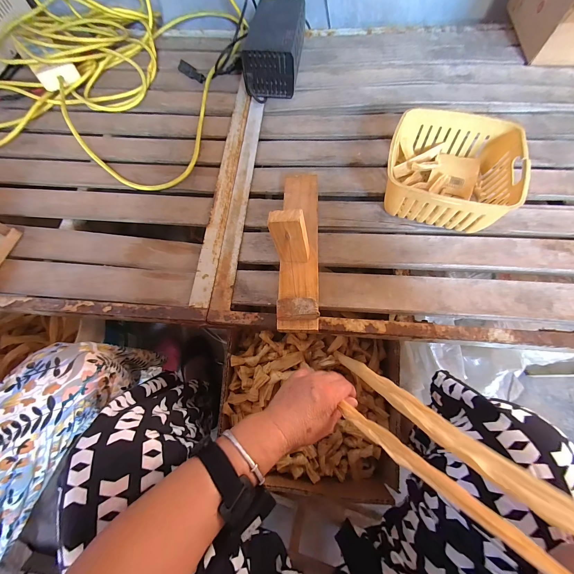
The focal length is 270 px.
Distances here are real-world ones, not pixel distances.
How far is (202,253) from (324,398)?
0.30 metres

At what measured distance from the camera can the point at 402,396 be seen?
0.29 m

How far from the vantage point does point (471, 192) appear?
1.429ft

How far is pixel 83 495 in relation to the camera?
259 mm

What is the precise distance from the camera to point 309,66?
2.016 ft

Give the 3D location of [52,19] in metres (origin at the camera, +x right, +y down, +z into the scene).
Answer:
(-0.597, -0.683, 0.681)

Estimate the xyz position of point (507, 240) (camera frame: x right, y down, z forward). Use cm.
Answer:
(33.8, -7.1, 41.0)

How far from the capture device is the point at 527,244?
0.41m

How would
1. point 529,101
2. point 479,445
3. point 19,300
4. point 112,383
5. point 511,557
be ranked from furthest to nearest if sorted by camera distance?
point 529,101, point 19,300, point 112,383, point 511,557, point 479,445

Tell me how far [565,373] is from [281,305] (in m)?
0.73

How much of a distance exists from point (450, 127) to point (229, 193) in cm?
39.4

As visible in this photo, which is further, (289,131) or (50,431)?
(289,131)

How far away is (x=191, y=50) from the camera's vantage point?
682 millimetres

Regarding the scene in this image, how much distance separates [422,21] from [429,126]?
0.49 metres

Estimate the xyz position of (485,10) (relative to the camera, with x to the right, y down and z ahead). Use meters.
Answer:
(0.488, -0.681, 0.657)

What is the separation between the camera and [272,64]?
0.53 metres

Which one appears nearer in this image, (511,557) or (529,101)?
(511,557)

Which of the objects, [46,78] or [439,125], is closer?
[439,125]

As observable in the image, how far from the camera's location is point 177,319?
0.42 m

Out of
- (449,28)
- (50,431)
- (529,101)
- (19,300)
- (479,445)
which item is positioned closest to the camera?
(479,445)

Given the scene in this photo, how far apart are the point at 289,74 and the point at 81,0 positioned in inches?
20.87

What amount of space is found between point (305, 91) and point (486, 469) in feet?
2.27

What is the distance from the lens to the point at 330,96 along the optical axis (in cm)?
57.6
